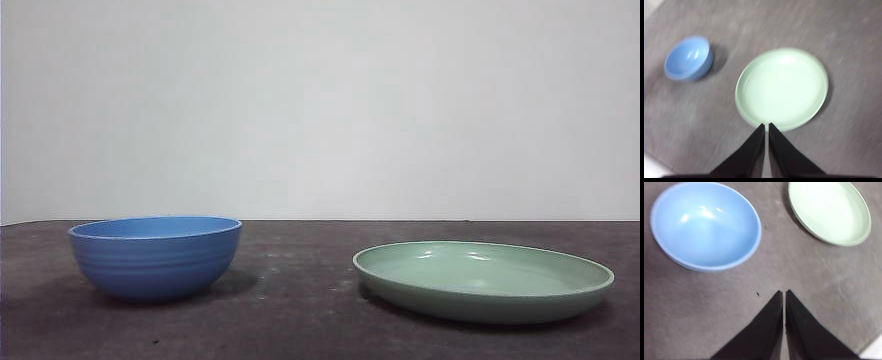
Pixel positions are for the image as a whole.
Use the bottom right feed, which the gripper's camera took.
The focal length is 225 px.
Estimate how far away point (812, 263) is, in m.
0.406
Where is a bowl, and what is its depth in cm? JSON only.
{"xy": [705, 224], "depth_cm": 34.0}
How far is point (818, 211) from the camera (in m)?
0.472
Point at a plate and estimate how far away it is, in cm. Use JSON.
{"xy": [830, 205], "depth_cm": 49.9}
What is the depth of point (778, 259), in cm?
37.8
